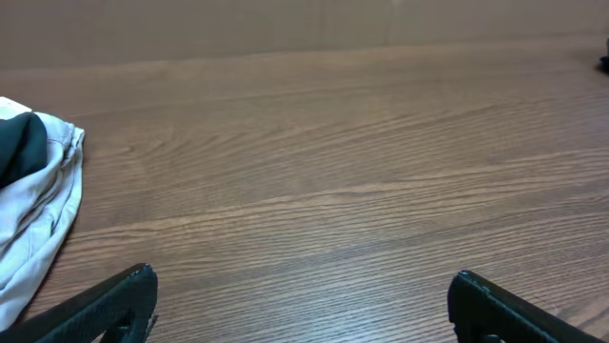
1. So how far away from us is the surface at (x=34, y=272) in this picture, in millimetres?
231 millimetres
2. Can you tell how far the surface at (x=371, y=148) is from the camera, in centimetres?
38.3 centimetres
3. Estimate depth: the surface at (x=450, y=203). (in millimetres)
319 millimetres
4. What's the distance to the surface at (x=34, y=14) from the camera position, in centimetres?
46.6 centimetres
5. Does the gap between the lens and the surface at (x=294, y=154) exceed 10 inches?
yep
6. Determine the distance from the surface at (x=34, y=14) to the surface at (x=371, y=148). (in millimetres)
542 millimetres
